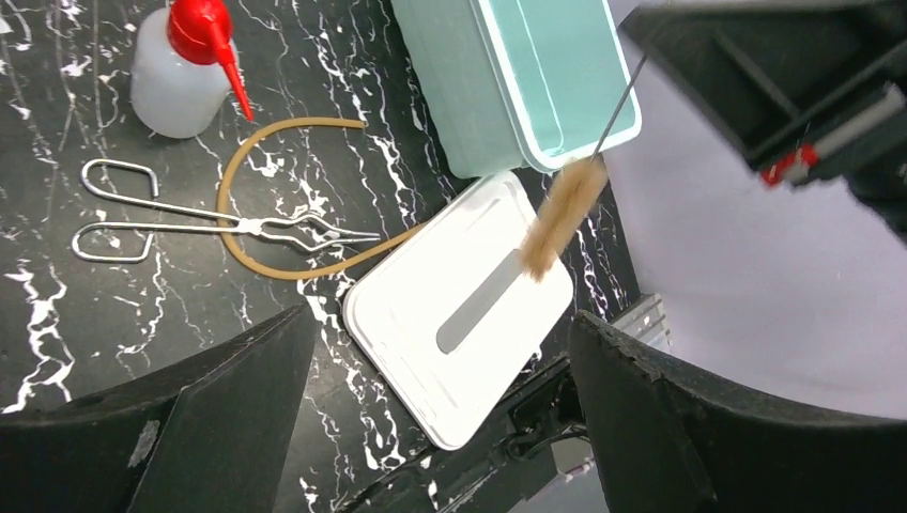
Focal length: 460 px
Prompt: Pushing it away from the image centre, which direction does the metal forceps go: right or left?
Response: left

Prompt: In a coordinate system for this image where y increases upward, would the metal forceps get a lower y value than the white lid?
Response: no

Prompt: If the white lid and the metal forceps are sorted by x with reverse=True, which ends up last, the metal forceps or the white lid?
Response: the metal forceps

